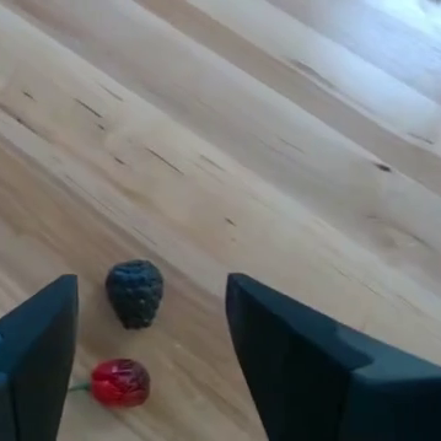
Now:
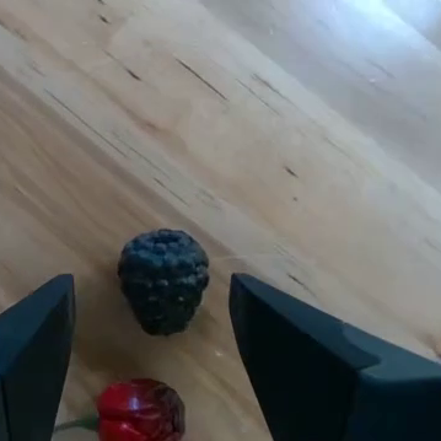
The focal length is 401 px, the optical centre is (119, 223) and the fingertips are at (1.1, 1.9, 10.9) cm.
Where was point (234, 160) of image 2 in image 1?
[189, 214]
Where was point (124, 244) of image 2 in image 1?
[109, 269]
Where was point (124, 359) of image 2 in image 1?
[110, 346]
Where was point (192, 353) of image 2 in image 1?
[156, 343]
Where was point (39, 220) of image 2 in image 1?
[58, 254]
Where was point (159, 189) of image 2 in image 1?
[135, 234]
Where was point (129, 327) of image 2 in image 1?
[113, 324]
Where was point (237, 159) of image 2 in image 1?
[191, 213]
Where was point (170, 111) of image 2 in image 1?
[143, 182]
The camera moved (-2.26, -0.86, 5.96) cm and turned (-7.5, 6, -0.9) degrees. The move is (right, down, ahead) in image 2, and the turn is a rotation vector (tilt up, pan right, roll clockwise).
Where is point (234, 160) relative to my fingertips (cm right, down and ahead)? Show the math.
Match in image 1: (189, 214)
Lens distortion: small
With the camera's turn undone = (189, 214) rotated by (7.5, -6, 0.9) degrees = (147, 162)
Shift in x = 147 - 234 = -87 px
Pixels from centre = 147 - 119 = 28 px
Depth = (focal length * move right - pixels from centre * move ahead) / shift = (401 * (-2.26) - 28 * 5.96) / (-87) = (-906.26 - 166.88) / (-87) = -1073.14 / (-87) = 12.3 cm
Right of the camera = (x - centre x) * depth / focal length = (234 - 119) * 12.3 / 401 = 3.5 cm
Down from the camera = (y - centre y) * depth / focal length = (160 - 223) * 12.3 / 401 = -1.9 cm
From the fingertips = (right, down, depth) - fingertips = (3.5, -1.9, 12.3) - (1.1, 1.9, 10.9) = (2.4, -3.8, 1.4) cm
Between the fingers? no
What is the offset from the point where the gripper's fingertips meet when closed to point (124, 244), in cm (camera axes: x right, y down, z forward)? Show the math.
Match in image 1: (109, 269)
Lens distortion: small
With the camera's turn undone = (109, 269) rotated by (7.5, -6, 0.9) degrees = (67, 216)
Shift in x = 67 - 124 = -57 px
Pixels from centre = 67 - 119 = -52 px
Depth = (focal length * move right - pixels from centre * move ahead) / shift = (401 * (-2.26) - (-52) * 5.96) / (-57) = (-906.26 - (-309.92)) / (-57) = -596.34 / (-57) = 10.5 cm
Right of the camera = (x - centre x) * depth / focal length = (124 - 119) * 10.5 / 401 = 0.1 cm
Down from the camera = (y - centre y) * depth / focal length = (244 - 223) * 10.5 / 401 = 0.5 cm
From the fingertips = (right, down, depth) - fingertips = (0.1, 0.5, 10.5) - (1.1, 1.9, 10.9) = (-1.0, -1.4, -0.4) cm
Between the fingers? maybe
